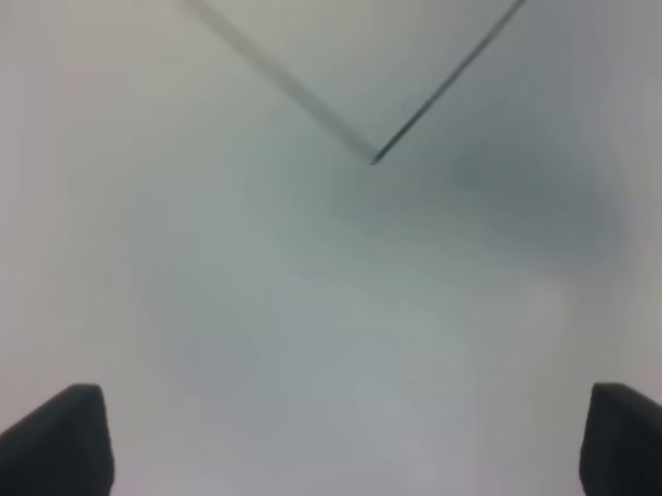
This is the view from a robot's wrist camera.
Tell me the distance from the viewpoint to the point at (107, 202). [m] Reply in plain English. -> That's 0.422 metres.
Tell me: the point at (341, 469) or the point at (618, 272), which is nearer the camera? Reply in plain English. -> That's the point at (618, 272).
Looking at this photo, what's the depth of the point at (335, 225)? [m] Reply in plain English. -> The camera is 0.363 metres from the point at (335, 225).
How far is the point at (463, 229) from me, looking through this camera? [m] Reply in plain English. -> 0.336 metres, roughly.
how far apart the point at (107, 202) and the point at (335, 225)
[m] Reply in plain English. -> It's about 0.164 metres.
How far is the point at (618, 272) from the point at (341, 469)? [m] Reply in plain English. -> Looks like 0.197 metres.
What's the 3D distance the point at (463, 229) to the point at (476, 405)? [m] Reply in plain English. -> ~0.097 metres
What's the camera's distance to the point at (409, 363)? [m] Reply in plain English. -> It's roughly 0.358 metres from the lens.
